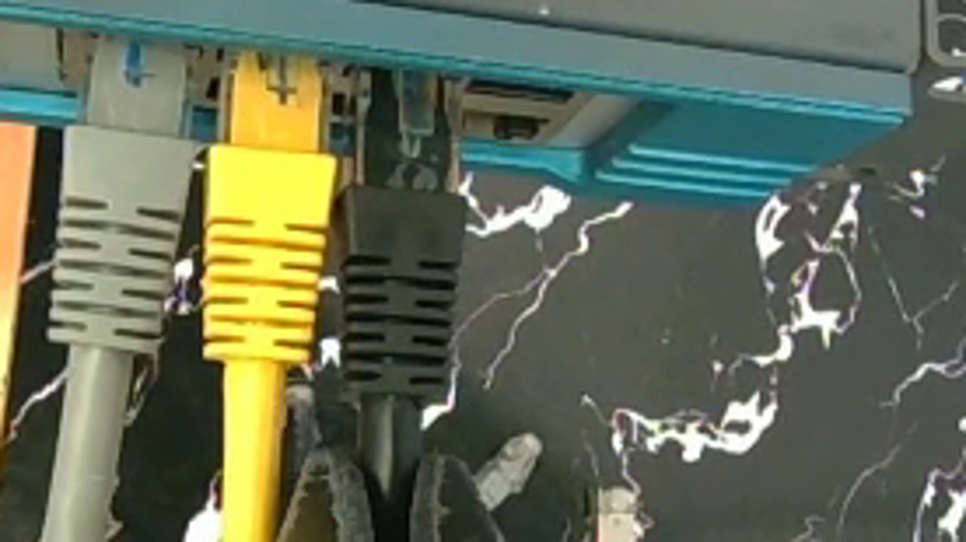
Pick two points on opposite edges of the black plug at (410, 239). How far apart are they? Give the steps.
True span: about 1.3 cm
Endpoints: (333, 231), (458, 245)
Span in the image = sqrt((458 - 333)^2 + (245 - 231)^2) = 126 px
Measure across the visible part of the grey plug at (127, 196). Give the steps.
True span: about 1.2 cm
Endpoints: (61, 188), (183, 204)
Span in the image = sqrt((183 - 61)^2 + (204 - 188)^2) = 123 px
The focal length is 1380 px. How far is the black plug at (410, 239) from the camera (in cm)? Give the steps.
Distance from the camera = focal length * true span / span in the image = 1380 * 1.3 / 126 = 14.2 cm
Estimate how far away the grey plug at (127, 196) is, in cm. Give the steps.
Distance from the camera = focal length * true span / span in the image = 1380 * 1.2 / 123 = 13.5 cm
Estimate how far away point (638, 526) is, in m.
0.479
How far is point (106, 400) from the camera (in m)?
0.139
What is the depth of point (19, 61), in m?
0.155
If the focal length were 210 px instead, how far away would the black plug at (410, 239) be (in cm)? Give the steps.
Distance from the camera = focal length * true span / span in the image = 210 * 1.3 / 126 = 2.2 cm
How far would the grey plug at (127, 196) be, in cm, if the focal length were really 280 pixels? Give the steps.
Distance from the camera = focal length * true span / span in the image = 280 * 1.2 / 123 = 2.7 cm
